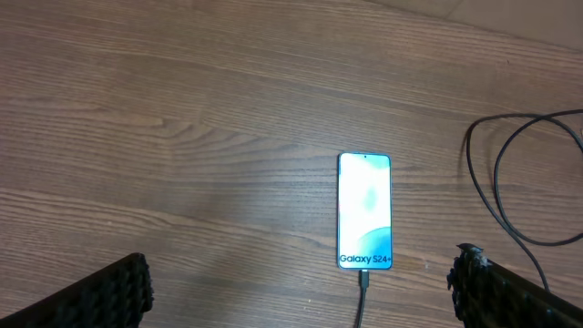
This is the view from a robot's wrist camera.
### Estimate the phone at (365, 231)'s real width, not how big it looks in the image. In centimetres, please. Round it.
Approximately 7cm.

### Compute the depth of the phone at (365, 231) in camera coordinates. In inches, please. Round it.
I'd estimate 16in.

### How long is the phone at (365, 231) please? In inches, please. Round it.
I'd guess 6in.

